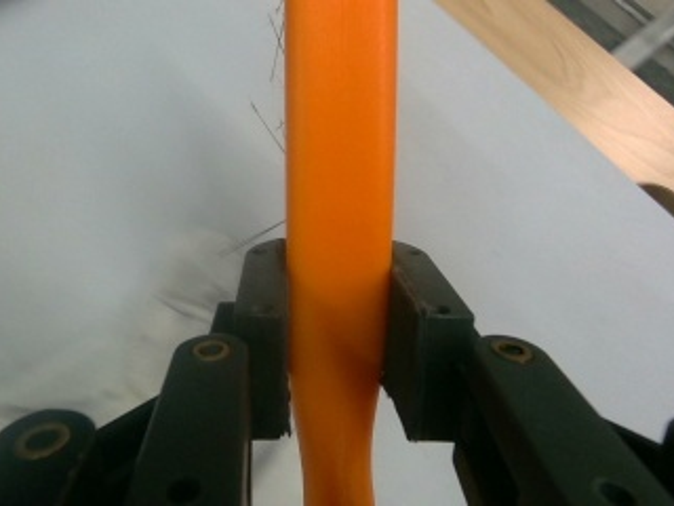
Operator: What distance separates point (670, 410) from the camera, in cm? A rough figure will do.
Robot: 23 centimeters
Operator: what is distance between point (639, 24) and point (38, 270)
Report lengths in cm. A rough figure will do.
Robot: 170 centimeters
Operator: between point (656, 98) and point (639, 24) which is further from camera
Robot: point (639, 24)
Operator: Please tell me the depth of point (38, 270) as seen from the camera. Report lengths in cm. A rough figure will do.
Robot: 18 centimeters
